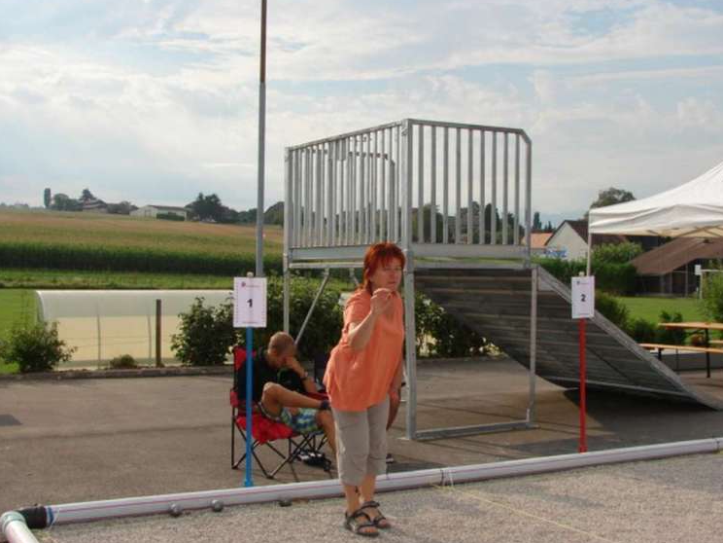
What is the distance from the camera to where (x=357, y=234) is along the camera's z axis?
11.0m

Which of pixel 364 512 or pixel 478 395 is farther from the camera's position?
pixel 478 395

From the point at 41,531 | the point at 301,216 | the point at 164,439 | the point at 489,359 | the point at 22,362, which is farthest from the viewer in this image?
the point at 489,359

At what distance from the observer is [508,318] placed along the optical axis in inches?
471

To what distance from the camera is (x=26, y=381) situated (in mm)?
14660

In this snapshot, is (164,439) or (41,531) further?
(164,439)

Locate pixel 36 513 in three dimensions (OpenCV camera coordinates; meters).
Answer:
(-1.93, 1.43, 6.27)

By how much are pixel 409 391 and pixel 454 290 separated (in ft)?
7.35

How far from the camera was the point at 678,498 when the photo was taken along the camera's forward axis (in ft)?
24.3

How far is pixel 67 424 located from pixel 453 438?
13.0 feet

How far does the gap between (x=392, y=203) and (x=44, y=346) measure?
7612 mm

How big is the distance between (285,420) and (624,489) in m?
2.65

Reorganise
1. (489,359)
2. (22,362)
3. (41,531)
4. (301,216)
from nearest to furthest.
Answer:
(41,531) → (301,216) → (22,362) → (489,359)

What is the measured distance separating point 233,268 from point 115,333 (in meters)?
41.7

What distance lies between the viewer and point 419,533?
634 centimetres

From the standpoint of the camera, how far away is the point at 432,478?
7683mm

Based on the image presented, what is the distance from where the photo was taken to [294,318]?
1734 cm

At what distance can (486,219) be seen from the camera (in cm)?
1088

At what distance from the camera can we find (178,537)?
6146 millimetres

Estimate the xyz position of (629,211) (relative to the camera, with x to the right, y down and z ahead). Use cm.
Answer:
(390, -87, 1531)

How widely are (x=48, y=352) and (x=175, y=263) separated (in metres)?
43.1

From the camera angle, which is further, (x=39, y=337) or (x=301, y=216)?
(x=39, y=337)

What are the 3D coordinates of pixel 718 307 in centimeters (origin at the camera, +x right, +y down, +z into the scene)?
(704, 72, 2071)
